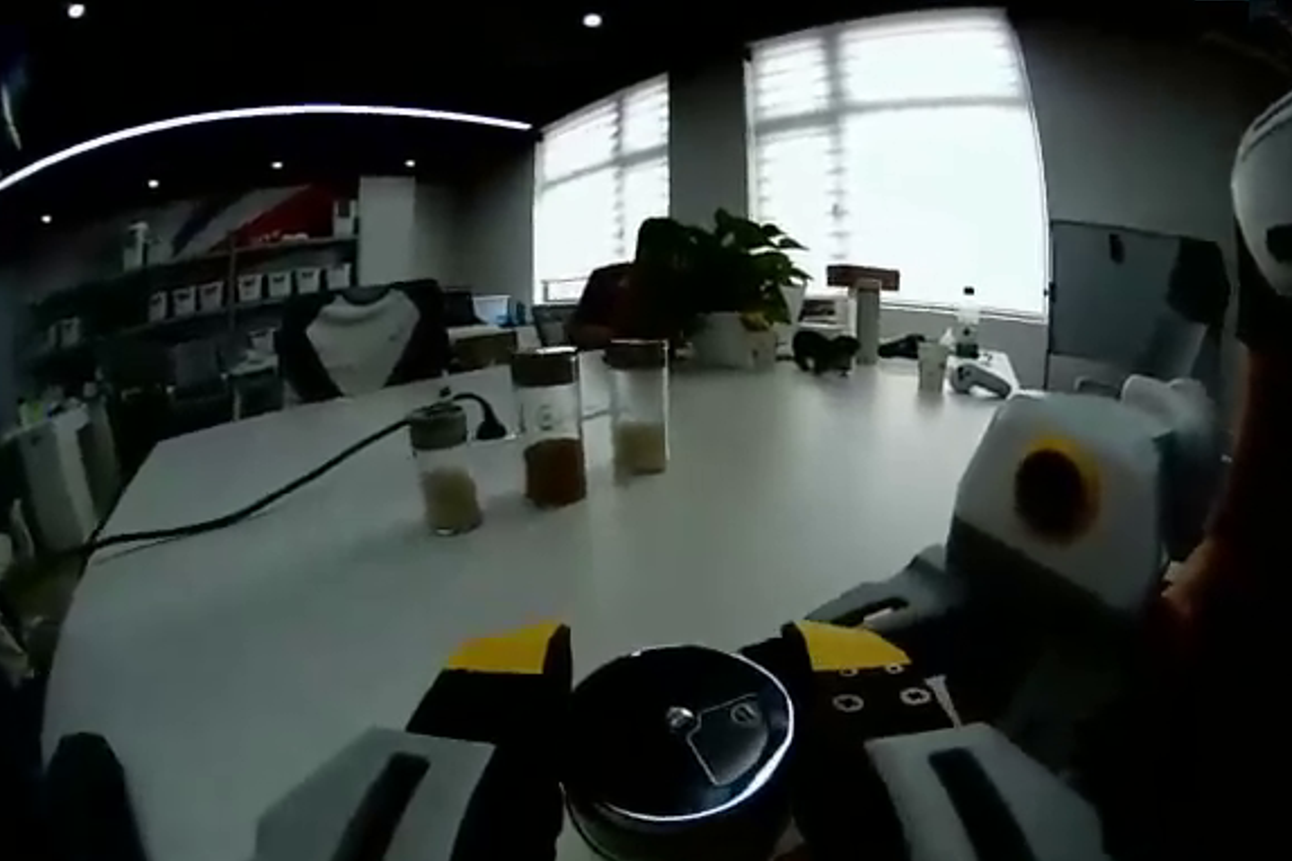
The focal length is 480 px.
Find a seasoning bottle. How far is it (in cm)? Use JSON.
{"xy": [546, 375], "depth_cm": 34.8}
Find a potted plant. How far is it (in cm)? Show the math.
Location: (713, 285)
Edges: (641, 288), (785, 288)
Apparent size = 785 − 641 = 144 px
Actual size ≈ 33.9 cm
Distance = focal length × actual size / apparent size = 480 × 33.9 / 144 = 113.0 cm
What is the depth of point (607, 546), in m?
0.312
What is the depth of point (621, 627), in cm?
22.8
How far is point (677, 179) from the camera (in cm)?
295.9
